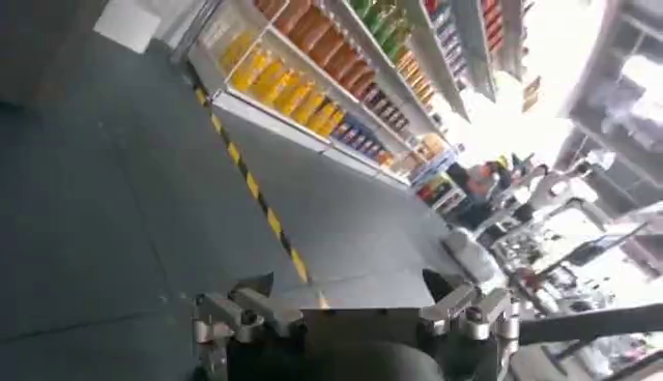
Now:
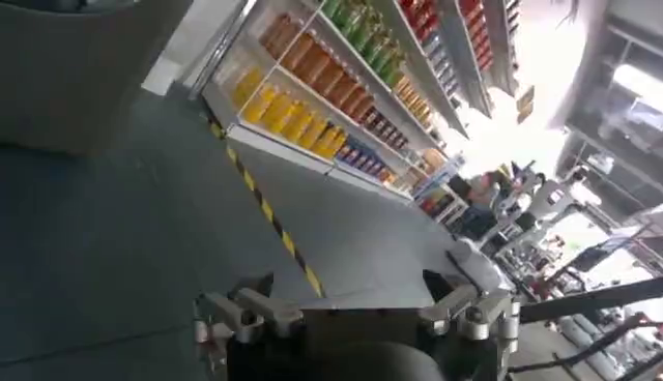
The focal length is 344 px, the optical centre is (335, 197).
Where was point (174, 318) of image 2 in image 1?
[124, 305]
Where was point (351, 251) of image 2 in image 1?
[343, 235]
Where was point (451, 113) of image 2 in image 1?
[455, 95]
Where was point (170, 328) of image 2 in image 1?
[117, 317]
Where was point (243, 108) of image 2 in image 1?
[232, 73]
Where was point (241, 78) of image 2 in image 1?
[232, 41]
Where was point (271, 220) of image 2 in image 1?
[257, 196]
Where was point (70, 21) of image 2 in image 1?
out of view
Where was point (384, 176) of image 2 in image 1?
[382, 159]
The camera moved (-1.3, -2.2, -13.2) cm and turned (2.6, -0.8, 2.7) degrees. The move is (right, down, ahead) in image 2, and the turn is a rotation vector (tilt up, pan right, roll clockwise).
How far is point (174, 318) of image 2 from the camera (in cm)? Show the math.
In image 1: (124, 305)
Lens distortion: small
Corrected for the turn = (124, 305) rotated by (-2.6, 0.8, -2.7) degrees = (133, 331)
Parallax in x = 133 - 174 = -41 px
Pixels from centre = 133 - 335 = -202 px
Depth = (focal length · move right - pixels from centre · move ahead) / parallax = (344 · (-1.3) - (-202) · (-13.2)) / (-41) = (-447.2 - 2666.4) / (-41) = -3113.6 / (-41) = 75.9 cm
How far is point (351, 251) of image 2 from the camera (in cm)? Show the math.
In image 1: (343, 235)
Lens distortion: small
Corrected for the turn = (343, 235) rotated by (-2.6, 0.8, -2.7) degrees = (350, 250)
Parallax in x = 350 - 351 = -1 px, too small to triangulate
Depth ≈ 182.9 cm
